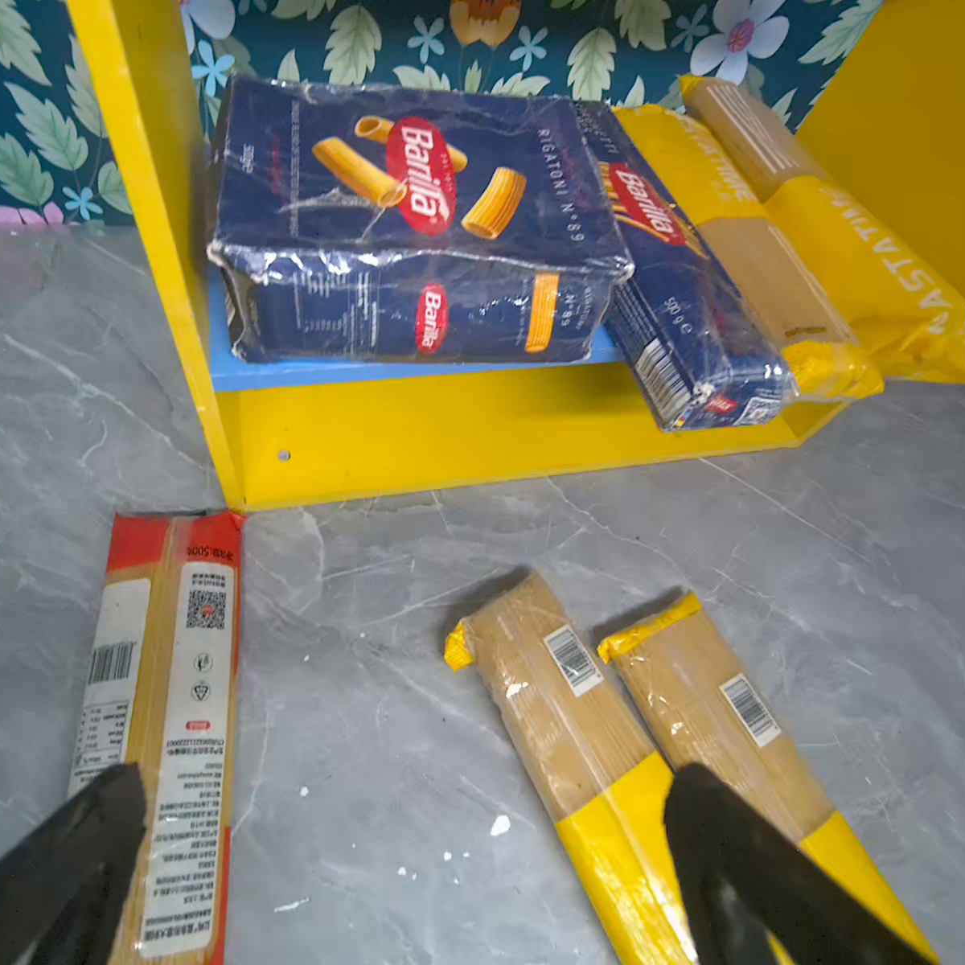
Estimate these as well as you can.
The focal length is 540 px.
the wide Barilla rigatoni box near 416,232 z distance from camera - 258 mm.
Euclidean distance the narrow Barilla spaghetti box near 711,370 to the wide Barilla rigatoni box near 416,232 - 161 mm.
the wide Barilla rigatoni box near 416,232 physical width - 194 mm.
